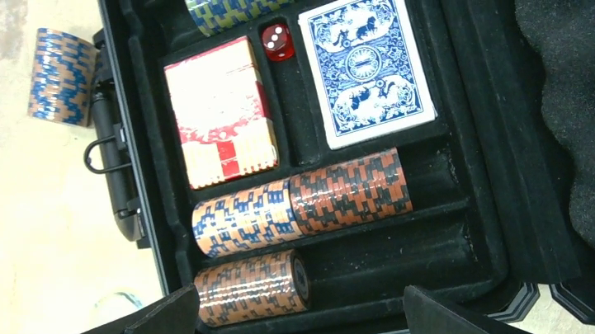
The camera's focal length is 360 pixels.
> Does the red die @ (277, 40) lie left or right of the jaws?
Left
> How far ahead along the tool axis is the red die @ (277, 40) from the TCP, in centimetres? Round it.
16 cm
